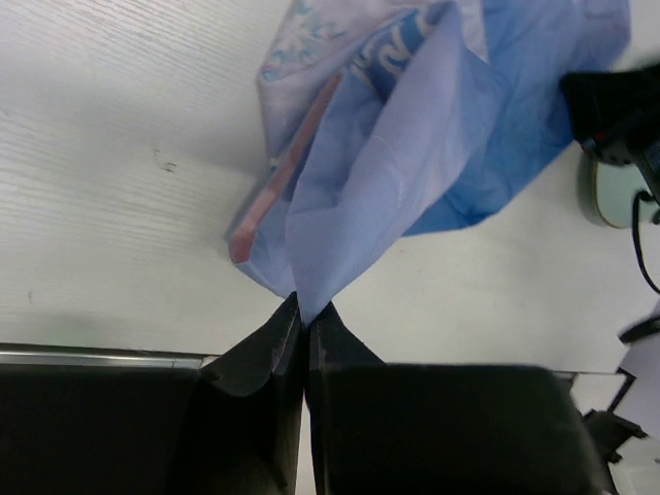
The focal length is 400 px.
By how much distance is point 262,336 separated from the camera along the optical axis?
0.098m

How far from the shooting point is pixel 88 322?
26.7 cm

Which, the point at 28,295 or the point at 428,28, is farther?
the point at 428,28

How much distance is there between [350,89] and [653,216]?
0.521 metres

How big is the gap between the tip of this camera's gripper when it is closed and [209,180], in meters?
0.149

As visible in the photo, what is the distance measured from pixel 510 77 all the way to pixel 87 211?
0.329 m

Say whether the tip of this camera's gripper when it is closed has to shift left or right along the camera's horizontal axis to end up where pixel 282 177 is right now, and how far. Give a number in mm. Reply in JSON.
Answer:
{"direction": "left", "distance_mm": 24}

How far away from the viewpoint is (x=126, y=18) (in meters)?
0.210

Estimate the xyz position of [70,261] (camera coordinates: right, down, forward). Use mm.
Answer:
(-157, 5, 245)

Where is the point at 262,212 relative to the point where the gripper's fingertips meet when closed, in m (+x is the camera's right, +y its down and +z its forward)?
(-0.037, -0.045, 0.124)

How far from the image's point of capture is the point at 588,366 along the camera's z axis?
0.656 meters

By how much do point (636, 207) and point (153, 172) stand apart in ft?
1.746

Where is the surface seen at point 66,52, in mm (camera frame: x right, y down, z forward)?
(-133, -104, 204)

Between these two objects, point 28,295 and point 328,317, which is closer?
point 328,317

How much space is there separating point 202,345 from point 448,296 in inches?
9.90

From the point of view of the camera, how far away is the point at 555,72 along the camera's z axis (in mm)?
341

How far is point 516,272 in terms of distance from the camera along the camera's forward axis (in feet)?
1.517

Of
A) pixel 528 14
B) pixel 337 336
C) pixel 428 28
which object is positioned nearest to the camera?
pixel 337 336

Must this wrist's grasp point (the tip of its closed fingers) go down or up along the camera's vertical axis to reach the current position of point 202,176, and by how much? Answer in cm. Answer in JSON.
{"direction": "up", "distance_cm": 6.7}

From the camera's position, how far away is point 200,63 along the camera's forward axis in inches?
9.18

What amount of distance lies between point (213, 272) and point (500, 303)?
34.1 cm

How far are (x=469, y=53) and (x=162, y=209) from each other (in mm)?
252

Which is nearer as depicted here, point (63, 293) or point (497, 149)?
point (63, 293)

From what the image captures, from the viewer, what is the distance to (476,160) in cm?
33.6

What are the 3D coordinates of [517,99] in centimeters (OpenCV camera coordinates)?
(16.0, -12.9, 33.4)

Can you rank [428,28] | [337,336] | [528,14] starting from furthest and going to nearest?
[528,14]
[428,28]
[337,336]

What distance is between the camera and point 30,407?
31 mm
